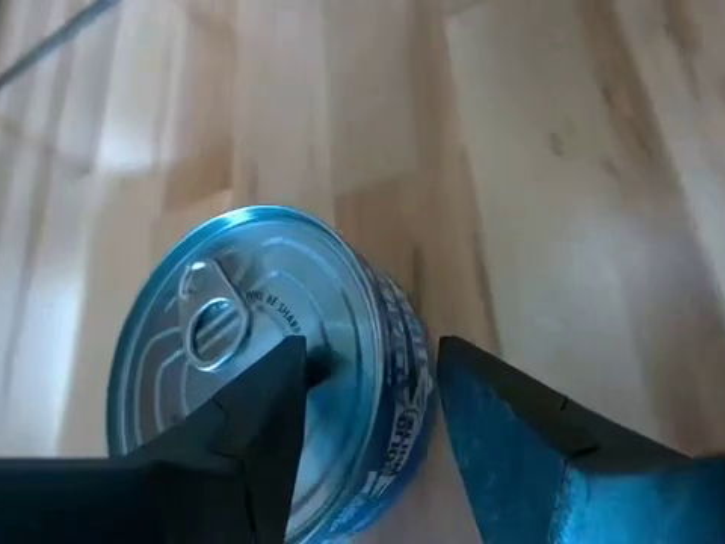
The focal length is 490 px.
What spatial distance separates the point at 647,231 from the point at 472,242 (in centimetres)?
3.7

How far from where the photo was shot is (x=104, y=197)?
0.677 ft

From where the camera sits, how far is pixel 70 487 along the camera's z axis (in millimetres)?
34

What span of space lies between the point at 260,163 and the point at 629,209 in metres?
0.111

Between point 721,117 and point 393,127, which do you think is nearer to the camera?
point 721,117

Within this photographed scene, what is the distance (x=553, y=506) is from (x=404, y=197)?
0.293ft

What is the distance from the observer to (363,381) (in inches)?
3.88

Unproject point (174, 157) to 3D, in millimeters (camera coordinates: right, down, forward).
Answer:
(-75, -45, 190)

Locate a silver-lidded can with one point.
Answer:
(248,355)

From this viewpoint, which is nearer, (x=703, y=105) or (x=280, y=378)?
(x=280, y=378)

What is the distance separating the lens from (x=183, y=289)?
12.1cm

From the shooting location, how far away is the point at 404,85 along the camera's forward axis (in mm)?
147

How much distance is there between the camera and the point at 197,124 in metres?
0.189

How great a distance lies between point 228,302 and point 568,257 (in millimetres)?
78

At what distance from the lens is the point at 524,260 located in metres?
0.115

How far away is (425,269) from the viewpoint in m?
0.127

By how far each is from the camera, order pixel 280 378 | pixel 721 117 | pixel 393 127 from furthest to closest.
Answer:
1. pixel 393 127
2. pixel 721 117
3. pixel 280 378

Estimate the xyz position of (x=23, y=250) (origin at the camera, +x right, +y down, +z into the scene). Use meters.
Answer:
(-0.166, -0.011, 0.228)
